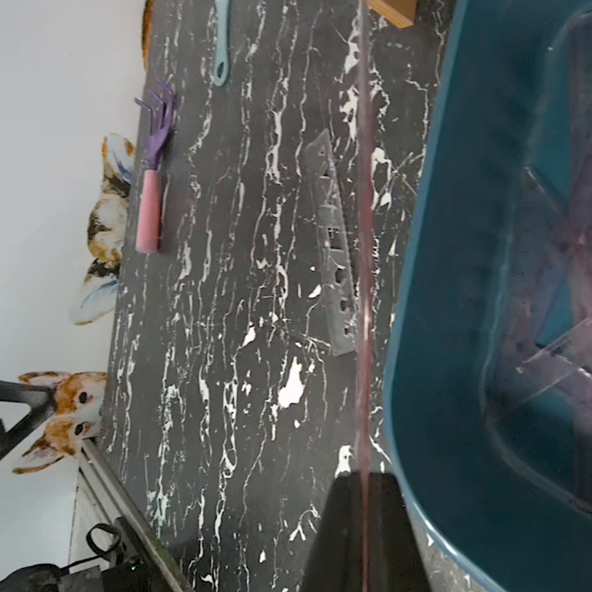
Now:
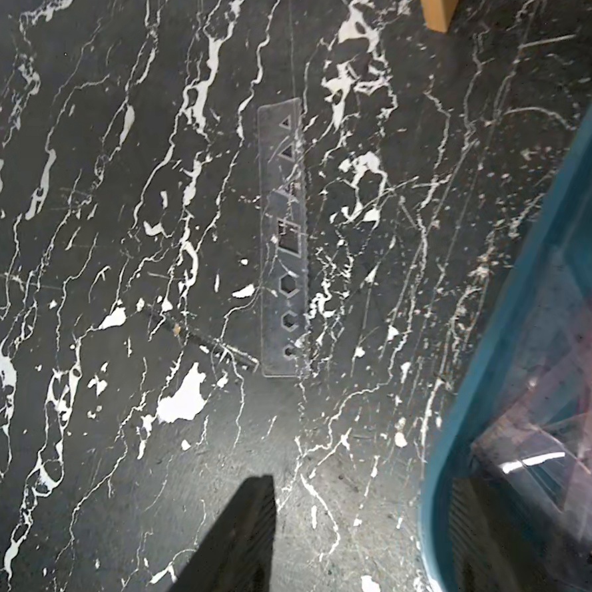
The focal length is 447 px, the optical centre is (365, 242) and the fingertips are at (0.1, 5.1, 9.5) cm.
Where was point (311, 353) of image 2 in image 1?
[362, 328]
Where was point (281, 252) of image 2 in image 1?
[332, 252]
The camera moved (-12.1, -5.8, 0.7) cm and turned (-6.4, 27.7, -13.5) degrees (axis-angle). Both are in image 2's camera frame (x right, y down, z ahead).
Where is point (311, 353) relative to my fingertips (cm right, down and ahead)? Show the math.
In image 1: (362, 328)
Lens distortion: small
Without the rotation = (362, 328) rotated by (6.4, -27.7, 13.5) degrees = (113, 254)
Parallax in x = 113 - 311 = -198 px
Pixels from centre = 113 - 365 = -252 px
Depth = (focal length * move right - pixels from centre * move ahead) / parallax = (447 * (-12.1) - (-252) * 0.7) / (-198) = (-5408.7 - (-176.4)) / (-198) = -5232.3 / (-198) = 26.4 cm
Right of the camera ≈ -3.1 cm
Down from the camera ≈ 6.1 cm
From the fingertips = (right, down, depth) - fingertips = (-3.1, 6.1, 26.4) - (0.1, 5.1, 9.5) = (-3.2, 1.0, 16.9) cm
Is that point where the fingertips would close? no
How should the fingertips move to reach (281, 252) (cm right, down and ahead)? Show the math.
In image 1: (332, 252)
Lens distortion: small
Without the rotation = (332, 252) rotated by (6.4, -27.7, 13.5) degrees = (93, 160)
Parallax in x = 93 - 281 = -188 px
Pixels from centre = 93 - 365 = -272 px
Depth = (focal length * move right - pixels from centre * move ahead) / parallax = (447 * (-12.1) - (-272) * 0.7) / (-188) = (-5408.7 - (-190.4)) / (-188) = -5218.3 / (-188) = 27.8 cm
Right of the camera = (x - centre x) * depth / focal length = (281 - 365) * 27.8 / 447 = -5.2 cm
Down from the camera = (y - centre y) * depth / focal length = (252 - 242) * 27.8 / 447 = 0.6 cm
From the fingertips = (right, down, depth) - fingertips = (-5.2, 0.6, 27.8) - (0.1, 5.1, 9.5) = (-5.3, -4.5, 18.3) cm
Is that point where the fingertips would close? no
